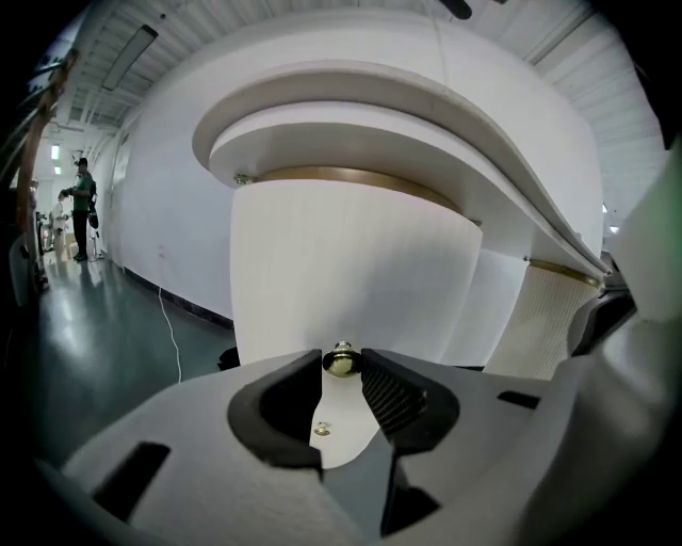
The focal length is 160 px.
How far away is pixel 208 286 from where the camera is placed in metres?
0.821

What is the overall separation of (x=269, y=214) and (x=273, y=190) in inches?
0.66

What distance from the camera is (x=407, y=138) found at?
0.072 m

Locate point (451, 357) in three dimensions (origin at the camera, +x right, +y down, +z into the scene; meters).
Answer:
(0.621, 0.486, 0.741)

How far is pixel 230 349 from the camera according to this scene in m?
0.710

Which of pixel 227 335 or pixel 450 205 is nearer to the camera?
pixel 450 205

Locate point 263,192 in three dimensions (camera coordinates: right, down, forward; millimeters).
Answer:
(-55, -57, 101)

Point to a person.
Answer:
(82, 203)

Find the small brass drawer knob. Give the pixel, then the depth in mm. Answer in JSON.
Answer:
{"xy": [342, 360], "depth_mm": 90}

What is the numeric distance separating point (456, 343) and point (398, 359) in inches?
36.69

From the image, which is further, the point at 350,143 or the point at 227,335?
the point at 227,335

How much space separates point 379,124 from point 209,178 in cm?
107.4

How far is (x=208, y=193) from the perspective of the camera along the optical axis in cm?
69.5

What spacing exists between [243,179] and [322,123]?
16.6 centimetres

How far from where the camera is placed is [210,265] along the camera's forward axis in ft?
2.575

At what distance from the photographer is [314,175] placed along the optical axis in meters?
0.132

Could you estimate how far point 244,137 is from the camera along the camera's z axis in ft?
0.279

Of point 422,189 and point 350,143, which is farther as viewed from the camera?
point 422,189

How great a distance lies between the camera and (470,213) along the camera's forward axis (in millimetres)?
171
